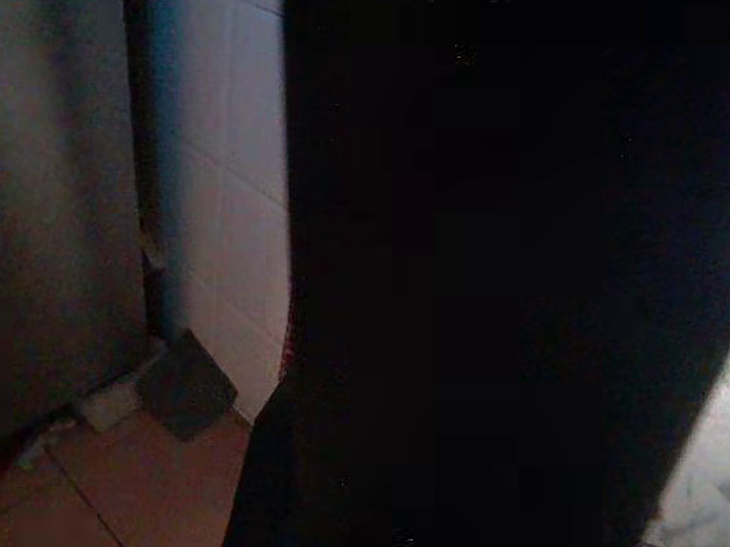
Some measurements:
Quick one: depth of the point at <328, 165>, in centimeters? about 4.8 cm
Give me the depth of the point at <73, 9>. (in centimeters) about 60.5 cm
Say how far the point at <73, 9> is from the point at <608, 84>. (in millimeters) about 726 mm
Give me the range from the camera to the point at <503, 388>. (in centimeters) about 5.5 cm
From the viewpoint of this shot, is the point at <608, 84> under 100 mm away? yes
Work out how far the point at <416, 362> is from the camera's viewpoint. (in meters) about 0.057 m
